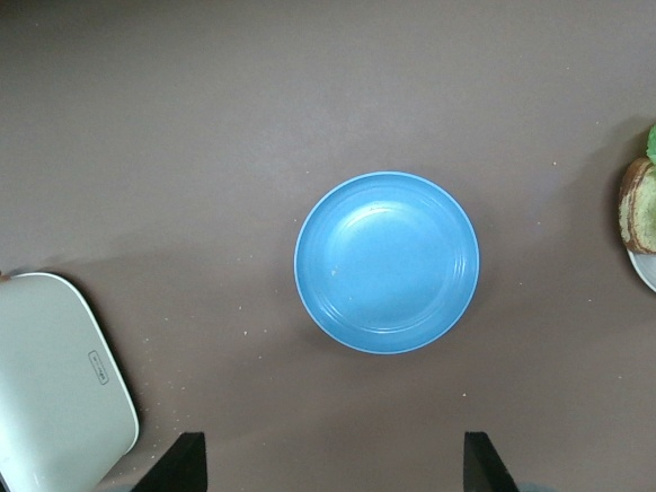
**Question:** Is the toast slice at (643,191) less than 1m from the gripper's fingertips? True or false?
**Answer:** True

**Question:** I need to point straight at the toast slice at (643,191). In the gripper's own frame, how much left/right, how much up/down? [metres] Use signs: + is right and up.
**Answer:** [0.289, 0.123]

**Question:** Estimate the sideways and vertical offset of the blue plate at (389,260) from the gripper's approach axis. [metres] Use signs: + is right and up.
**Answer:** [0.037, 0.051]

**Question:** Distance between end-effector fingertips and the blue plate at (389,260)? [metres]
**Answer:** 0.330

